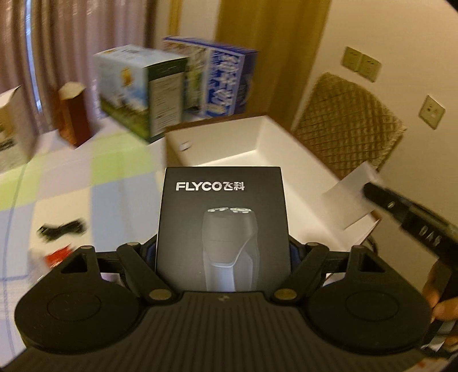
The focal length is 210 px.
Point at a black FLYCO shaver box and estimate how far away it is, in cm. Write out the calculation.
Position in the image: (223, 231)
Edge pixels: (158, 231), (287, 231)
Apparent size = 287 - 158 = 129 px
True size ~ 6.8 cm
Depth = focal length * true size / apparent size = 210 * 6.8 / 129 = 11.1 cm
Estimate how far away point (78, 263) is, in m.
0.073
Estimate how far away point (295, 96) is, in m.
0.898
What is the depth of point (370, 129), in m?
0.611
